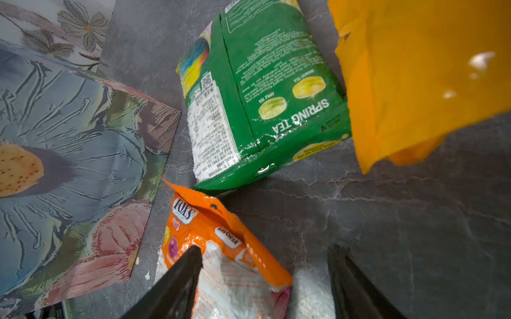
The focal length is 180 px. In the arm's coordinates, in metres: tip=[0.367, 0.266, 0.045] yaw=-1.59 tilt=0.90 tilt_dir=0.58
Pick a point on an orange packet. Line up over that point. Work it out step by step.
Orange packet: at (221, 248)
Spot straight below the gripper: (266, 253)
Offset right in the image ≈ -0.026 m
Offset up in the image ≈ 0.001 m
Image right, in the arm's axes = (cos(yaw), sin(yaw)) = (cos(-1.59), sin(-1.59)) = (-0.019, -1.000)
Image up, in the arm's axes = (-sin(yaw), cos(yaw)) = (1.000, -0.019)
Move = offset right × image right + offset up × image up = -0.026 × (-0.019, -1.000) + 0.001 × (1.000, -0.019) = (0.001, 0.026) m
Target = tip + move = (0.367, 0.266) + (0.001, 0.026) = (0.368, 0.292) m
Distance to move = √(0.001² + 0.026²) = 0.026 m
Already lined up (within 0.02 m)? 0.026 ≥ 0.02, so no
